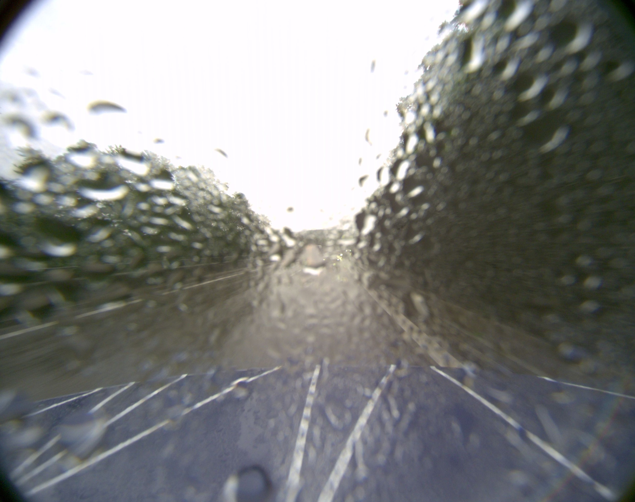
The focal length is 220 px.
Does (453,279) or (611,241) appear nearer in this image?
(611,241)

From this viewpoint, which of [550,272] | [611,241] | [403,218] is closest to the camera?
[611,241]

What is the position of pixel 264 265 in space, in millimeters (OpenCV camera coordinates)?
(-5867, 1305, 24172)

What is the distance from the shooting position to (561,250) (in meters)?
3.22

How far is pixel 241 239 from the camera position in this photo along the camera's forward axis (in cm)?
3525

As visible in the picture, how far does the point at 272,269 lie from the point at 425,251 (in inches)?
594

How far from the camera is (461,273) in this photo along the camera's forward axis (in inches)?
209

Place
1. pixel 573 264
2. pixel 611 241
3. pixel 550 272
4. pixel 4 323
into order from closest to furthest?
1. pixel 611 241
2. pixel 573 264
3. pixel 550 272
4. pixel 4 323

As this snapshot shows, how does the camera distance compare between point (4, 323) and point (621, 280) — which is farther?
point (4, 323)

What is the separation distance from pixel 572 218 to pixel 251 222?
3483 centimetres

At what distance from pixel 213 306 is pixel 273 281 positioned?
5.54m

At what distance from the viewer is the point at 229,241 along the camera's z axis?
29537 millimetres

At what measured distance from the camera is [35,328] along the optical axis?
17.7 ft

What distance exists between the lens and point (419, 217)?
8716mm

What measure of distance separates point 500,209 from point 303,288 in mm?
7138

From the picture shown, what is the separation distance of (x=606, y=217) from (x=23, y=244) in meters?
20.6

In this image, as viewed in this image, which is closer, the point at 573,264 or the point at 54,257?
the point at 573,264

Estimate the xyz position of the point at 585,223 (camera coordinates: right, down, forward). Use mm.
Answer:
(3537, -395, 2951)

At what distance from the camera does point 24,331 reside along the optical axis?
520cm

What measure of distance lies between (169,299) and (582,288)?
1068 cm

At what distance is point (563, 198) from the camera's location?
3336 millimetres

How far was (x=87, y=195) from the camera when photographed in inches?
658

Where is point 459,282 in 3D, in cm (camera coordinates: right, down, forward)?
(334, 69, 528)
